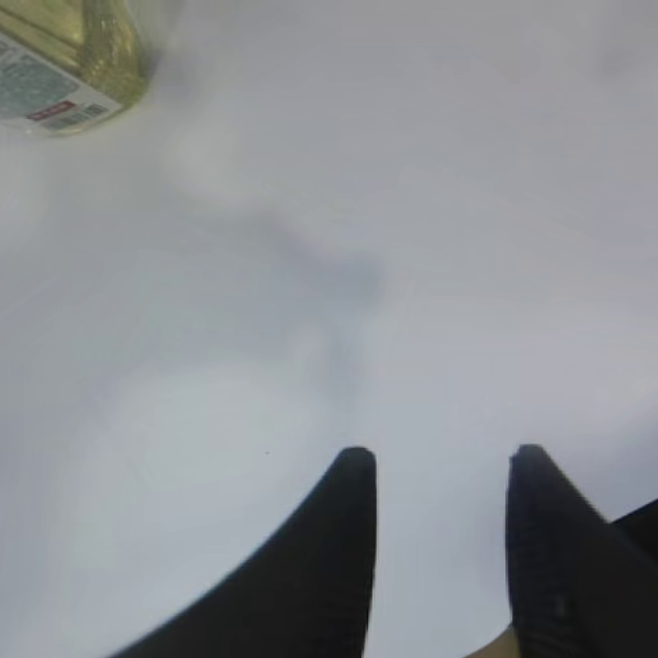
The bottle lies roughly 22.2 cm from the fingertips.
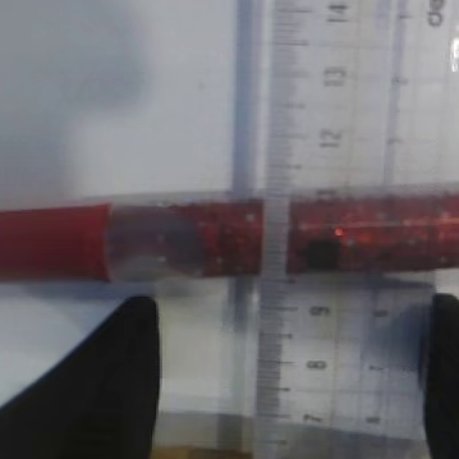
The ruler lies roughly 5.7 cm from the fingertips.
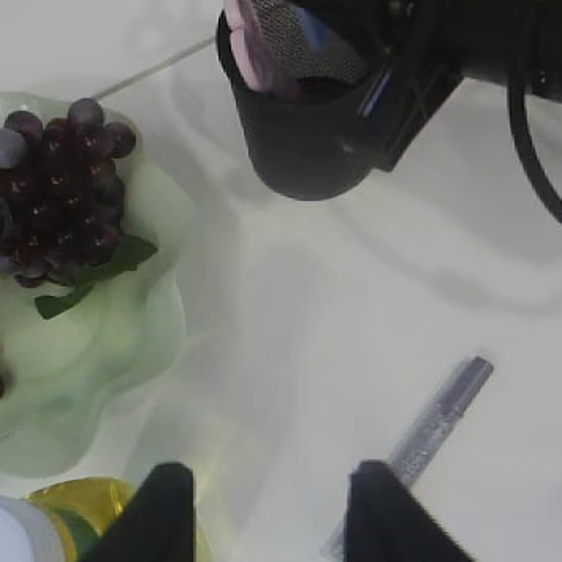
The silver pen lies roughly 29.7 cm from the fingertips.
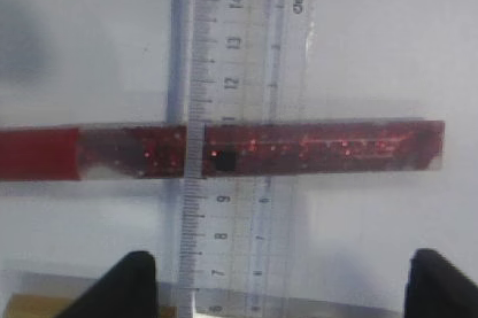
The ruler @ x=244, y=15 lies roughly 7.1 cm from the fingertips.
